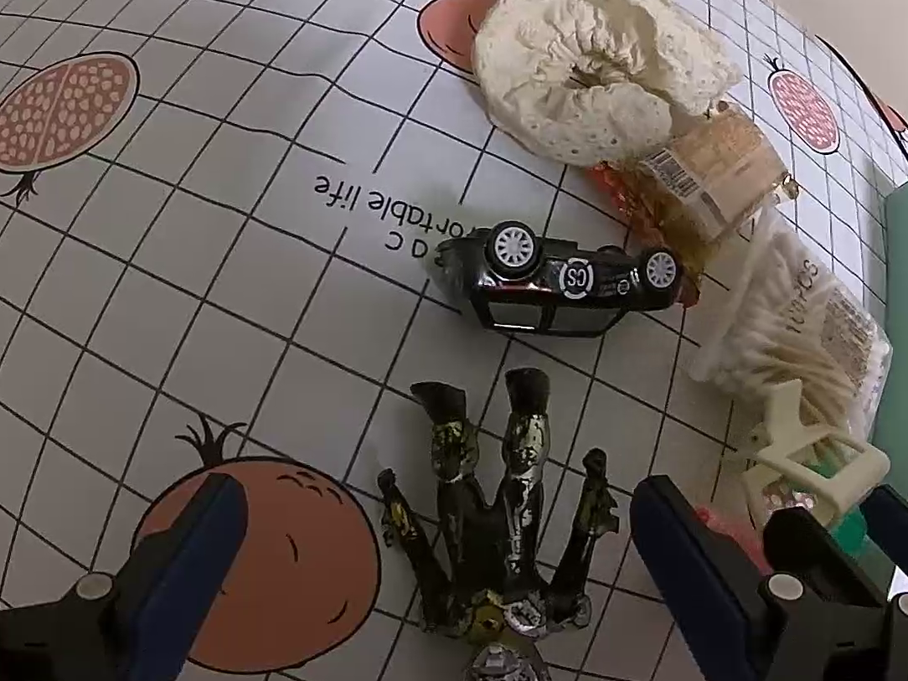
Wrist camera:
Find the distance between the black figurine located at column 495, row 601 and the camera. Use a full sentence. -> Relative to the camera, the black figurine located at column 495, row 601 sits at a depth of 10.4 cm.
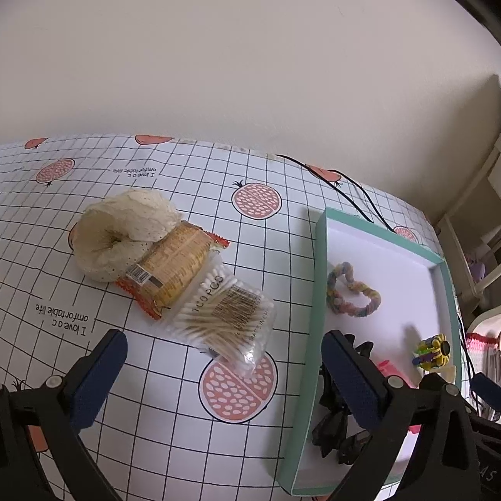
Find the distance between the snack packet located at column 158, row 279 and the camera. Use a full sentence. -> Relative to the camera, the snack packet located at column 158, row 279 sits at a depth of 18.9 cm.
